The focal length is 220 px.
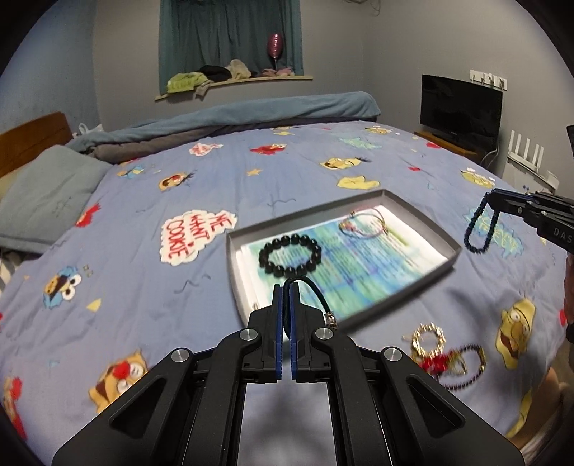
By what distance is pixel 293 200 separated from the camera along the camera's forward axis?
1.423 feet

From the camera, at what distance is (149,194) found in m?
0.527

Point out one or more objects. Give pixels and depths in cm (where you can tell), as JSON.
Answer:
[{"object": "black cord bracelet", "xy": [318, 295]}, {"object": "grey tray", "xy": [453, 247], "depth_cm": 25.3}, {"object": "black bead bracelet", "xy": [290, 254]}, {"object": "thin pink bracelet", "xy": [364, 224]}, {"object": "television", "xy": [461, 104]}, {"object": "blue cartoon-print bedspread", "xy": [144, 251], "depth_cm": 33.7}]

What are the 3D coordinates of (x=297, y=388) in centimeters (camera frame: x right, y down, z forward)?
(1.0, 14.1, 17.1)

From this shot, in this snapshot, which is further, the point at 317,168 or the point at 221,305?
the point at 317,168

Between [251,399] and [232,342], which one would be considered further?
[251,399]

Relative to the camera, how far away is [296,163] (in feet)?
1.984

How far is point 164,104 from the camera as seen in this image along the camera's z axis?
160.8cm

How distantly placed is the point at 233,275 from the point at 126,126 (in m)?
2.316

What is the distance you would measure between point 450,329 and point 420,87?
2006 millimetres

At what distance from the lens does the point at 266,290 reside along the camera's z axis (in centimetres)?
27.0

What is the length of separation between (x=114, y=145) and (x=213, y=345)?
1.160 m

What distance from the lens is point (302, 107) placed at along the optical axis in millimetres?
1045

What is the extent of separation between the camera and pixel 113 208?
46.6 centimetres

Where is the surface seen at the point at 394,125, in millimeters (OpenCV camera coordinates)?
(1057, -1098, 1796)

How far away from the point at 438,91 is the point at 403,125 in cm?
59.4

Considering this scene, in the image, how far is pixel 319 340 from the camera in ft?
0.231

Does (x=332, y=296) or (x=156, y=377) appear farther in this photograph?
(x=332, y=296)
